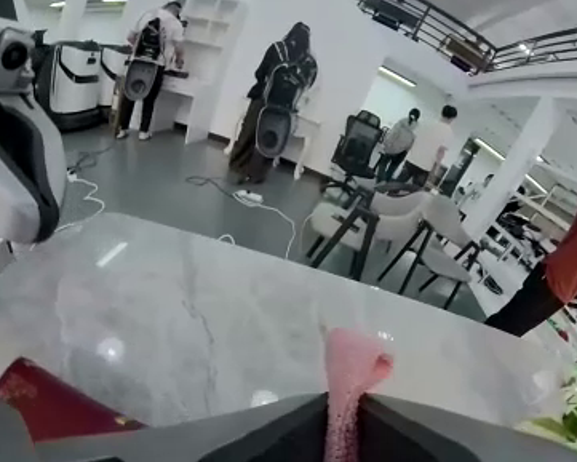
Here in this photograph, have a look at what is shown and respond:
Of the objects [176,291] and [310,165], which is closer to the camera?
[176,291]

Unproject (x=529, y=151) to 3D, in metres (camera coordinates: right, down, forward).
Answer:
(2.530, -1.028, 1.810)

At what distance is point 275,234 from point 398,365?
5.610 feet

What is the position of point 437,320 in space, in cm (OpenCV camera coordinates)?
(23.7, 14.1, 32.0)

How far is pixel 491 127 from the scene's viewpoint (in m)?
3.605

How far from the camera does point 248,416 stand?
68 mm

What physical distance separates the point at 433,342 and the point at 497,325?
1167 mm

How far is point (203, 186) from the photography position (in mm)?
2260

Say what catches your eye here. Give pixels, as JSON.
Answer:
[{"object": "cover", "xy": [56, 403]}, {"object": "cloth", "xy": [350, 365]}]

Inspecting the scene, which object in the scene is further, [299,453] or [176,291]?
[176,291]

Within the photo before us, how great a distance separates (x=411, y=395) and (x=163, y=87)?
12.236ft

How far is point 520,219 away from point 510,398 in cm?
272.2

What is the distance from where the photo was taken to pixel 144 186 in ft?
6.460

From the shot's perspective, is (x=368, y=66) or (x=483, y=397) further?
(x=368, y=66)

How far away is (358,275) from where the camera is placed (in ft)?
3.820

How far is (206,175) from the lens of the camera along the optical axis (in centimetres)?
248.0

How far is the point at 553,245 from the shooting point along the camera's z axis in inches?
52.79

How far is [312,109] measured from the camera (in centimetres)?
308.6
